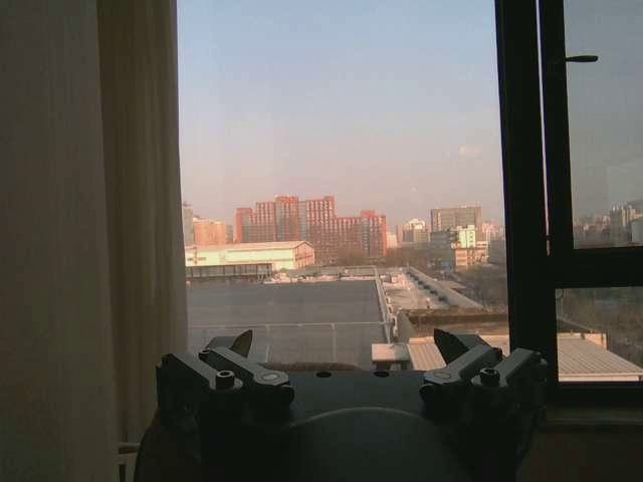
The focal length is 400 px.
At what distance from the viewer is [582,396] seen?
1240mm

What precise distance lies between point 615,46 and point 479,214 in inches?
26.35

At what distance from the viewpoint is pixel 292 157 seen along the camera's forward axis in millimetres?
1371

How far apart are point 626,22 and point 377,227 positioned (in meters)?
1.013

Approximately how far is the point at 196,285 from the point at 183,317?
127mm

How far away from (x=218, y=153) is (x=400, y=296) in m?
0.806

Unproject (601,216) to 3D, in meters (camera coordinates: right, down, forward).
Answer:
(0.916, -0.099, 1.293)

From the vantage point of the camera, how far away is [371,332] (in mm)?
1402

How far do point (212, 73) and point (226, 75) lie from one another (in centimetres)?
4.9

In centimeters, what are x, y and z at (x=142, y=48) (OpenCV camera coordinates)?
(-57.8, -63.4, 126.3)

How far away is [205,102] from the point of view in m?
1.364

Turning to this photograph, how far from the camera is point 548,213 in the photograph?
1.311 meters

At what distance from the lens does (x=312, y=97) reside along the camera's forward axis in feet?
4.434

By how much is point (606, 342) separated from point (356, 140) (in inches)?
42.33

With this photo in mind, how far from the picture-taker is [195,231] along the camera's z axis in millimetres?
1405

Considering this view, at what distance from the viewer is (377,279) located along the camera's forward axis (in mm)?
1389

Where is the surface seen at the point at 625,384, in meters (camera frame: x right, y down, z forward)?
(0.964, 0.439, 1.253)

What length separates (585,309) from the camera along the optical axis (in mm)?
1309
